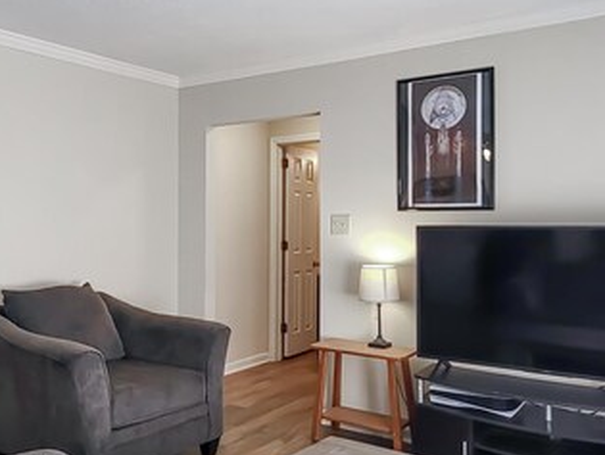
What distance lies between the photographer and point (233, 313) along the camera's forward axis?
17.1 ft

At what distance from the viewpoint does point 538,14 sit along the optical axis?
354 cm

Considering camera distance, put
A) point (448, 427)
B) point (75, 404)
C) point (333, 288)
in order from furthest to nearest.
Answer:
point (333, 288), point (448, 427), point (75, 404)

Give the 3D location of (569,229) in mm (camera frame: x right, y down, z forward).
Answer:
(1187, 8, 3257)

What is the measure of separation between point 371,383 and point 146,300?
159 centimetres

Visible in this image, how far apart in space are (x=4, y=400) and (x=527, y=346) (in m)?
2.51

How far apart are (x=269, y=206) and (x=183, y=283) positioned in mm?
1343

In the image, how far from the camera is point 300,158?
6224mm

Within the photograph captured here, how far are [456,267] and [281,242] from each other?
2.60 metres

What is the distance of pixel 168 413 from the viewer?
10.0 ft

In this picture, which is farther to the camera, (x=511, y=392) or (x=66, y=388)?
(x=511, y=392)

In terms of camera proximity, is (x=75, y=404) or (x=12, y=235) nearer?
(x=75, y=404)

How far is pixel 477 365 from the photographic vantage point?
3542 mm

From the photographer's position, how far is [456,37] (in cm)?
375

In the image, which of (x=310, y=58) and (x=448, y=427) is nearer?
(x=448, y=427)

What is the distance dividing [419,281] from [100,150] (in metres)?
2.11

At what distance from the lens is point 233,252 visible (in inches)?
206

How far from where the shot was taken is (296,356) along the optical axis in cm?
606

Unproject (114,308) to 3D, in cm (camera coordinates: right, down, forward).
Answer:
(-112, 48, 370)

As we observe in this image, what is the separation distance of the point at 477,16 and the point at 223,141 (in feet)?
7.11

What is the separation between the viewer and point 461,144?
12.3 ft

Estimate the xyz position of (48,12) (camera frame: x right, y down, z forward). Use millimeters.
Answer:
(-1264, -1078, 3050)

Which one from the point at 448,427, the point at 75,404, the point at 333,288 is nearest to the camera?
the point at 75,404
